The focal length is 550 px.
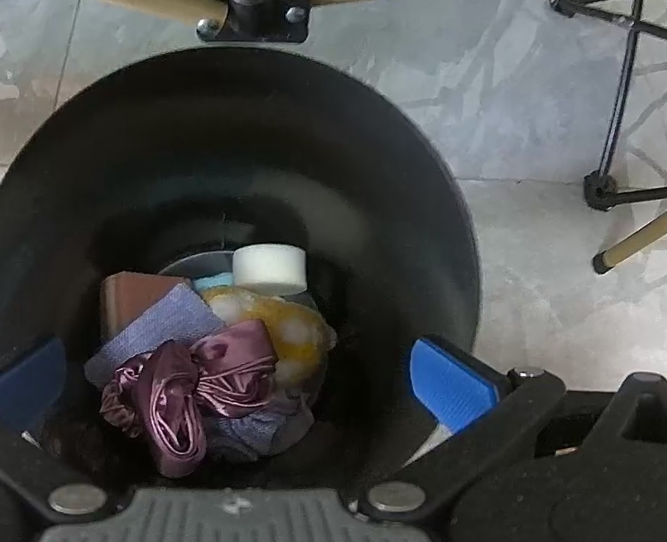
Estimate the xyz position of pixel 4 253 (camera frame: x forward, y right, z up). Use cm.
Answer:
(21.0, -14.5, 0.5)

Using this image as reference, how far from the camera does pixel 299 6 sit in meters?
0.21

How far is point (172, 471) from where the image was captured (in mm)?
292

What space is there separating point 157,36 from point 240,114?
35.4 cm

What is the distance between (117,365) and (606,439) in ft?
1.05

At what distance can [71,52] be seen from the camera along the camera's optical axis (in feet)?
1.74

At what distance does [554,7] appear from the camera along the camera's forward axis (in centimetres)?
69.8

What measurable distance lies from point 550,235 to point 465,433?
21.77 inches

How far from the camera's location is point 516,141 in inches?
23.98

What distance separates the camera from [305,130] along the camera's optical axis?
298mm

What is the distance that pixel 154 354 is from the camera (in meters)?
0.32

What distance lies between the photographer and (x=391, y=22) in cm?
62.5

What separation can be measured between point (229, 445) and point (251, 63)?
25.9 cm

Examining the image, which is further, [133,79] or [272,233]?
[272,233]

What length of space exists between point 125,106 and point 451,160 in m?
0.41

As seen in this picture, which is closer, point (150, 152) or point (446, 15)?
point (150, 152)

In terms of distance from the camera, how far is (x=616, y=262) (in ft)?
1.81

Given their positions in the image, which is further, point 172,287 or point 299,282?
point 299,282

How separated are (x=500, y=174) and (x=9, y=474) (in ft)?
1.95

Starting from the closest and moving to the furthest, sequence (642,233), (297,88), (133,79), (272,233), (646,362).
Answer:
(133,79) < (297,88) < (272,233) < (642,233) < (646,362)

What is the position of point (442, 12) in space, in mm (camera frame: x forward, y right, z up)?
(647, 154, 330)

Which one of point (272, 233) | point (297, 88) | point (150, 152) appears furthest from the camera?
point (272, 233)

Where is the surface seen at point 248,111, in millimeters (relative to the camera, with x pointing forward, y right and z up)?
(289, -46, 87)
